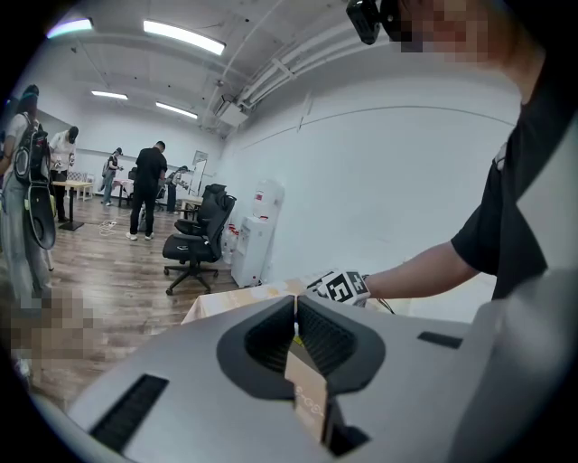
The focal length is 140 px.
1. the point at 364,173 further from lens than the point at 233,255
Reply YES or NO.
NO.
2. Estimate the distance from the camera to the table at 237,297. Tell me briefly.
About 40.2 cm.
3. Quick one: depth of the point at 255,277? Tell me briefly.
Close to 163.9 cm.
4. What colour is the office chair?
Black
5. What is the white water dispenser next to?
The wall
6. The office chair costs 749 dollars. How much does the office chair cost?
The office chair costs 749 dollars.
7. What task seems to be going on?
A gripper seems to be holding a small, flat tan item while a person works nearby.
